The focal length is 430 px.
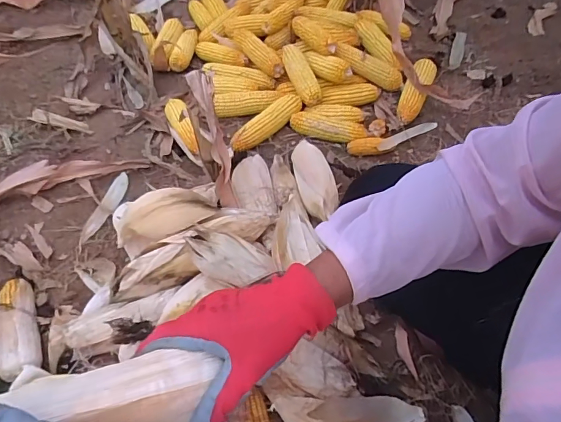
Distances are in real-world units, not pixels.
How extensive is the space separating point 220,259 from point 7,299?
1.427ft

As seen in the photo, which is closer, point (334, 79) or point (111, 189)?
point (111, 189)

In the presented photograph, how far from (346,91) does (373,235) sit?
80.4 centimetres

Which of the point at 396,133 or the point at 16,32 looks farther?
the point at 16,32

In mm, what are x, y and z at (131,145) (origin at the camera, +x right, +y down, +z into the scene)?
(-371, -163, 1083)

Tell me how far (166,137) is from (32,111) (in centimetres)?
37.8

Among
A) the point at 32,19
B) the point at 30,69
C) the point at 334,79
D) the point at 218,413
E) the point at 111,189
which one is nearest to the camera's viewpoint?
the point at 218,413

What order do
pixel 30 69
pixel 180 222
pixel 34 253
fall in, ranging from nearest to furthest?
1. pixel 180 222
2. pixel 34 253
3. pixel 30 69

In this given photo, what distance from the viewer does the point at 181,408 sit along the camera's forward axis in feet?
1.03

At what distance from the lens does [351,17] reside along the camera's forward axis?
1.27 m

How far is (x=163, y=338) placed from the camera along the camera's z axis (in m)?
0.34

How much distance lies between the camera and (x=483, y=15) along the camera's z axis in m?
1.38

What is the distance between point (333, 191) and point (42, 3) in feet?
4.31

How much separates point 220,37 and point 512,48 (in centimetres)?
87.3

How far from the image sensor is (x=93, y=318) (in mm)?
696

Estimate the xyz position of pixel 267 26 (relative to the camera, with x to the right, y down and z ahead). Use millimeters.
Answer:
(-36, -527, 1238)

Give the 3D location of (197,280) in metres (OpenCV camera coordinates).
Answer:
(-0.133, 0.110, 0.693)

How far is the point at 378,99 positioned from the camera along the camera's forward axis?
1.11m

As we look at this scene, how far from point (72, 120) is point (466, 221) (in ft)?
3.46

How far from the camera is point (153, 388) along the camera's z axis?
30.1cm

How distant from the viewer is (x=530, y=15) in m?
1.40

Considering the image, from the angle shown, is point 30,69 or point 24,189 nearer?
point 24,189

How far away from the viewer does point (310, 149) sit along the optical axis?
3.189ft
